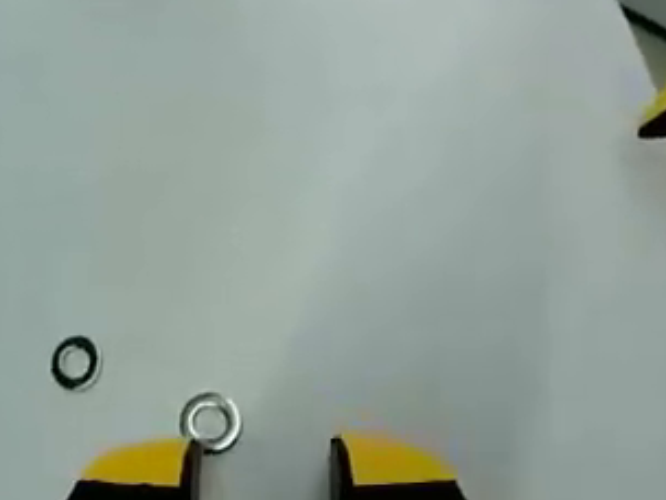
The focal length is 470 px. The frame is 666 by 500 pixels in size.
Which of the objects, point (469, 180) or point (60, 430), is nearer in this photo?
point (60, 430)

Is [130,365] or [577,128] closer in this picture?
[130,365]

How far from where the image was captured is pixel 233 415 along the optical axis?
13.7 cm

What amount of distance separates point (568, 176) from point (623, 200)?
0.033 m

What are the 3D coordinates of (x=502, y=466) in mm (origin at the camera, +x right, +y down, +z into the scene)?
(59, 71, 136)

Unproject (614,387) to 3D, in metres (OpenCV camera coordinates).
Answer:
(0.112, 0.053, 0.151)

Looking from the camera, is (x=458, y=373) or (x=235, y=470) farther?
(x=458, y=373)

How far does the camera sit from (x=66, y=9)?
9.32 inches

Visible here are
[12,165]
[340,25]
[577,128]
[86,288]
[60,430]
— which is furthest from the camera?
[340,25]

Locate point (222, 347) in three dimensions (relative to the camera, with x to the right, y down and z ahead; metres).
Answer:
(-0.036, 0.032, 0.148)

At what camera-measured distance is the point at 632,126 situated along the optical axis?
22.1 cm

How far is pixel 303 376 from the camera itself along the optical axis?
0.146 meters

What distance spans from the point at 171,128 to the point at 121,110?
0.030m

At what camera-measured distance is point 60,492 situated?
117mm

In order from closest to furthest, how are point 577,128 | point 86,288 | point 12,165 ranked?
point 86,288
point 12,165
point 577,128

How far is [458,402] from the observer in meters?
0.146

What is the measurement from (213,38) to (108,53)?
59mm

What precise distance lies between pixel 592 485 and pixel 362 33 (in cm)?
23.6

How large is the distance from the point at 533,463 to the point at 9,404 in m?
0.183

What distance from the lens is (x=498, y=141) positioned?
202 millimetres

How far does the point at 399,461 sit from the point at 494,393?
67 mm

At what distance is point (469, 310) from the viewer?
0.162 metres

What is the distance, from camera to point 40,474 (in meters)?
0.118
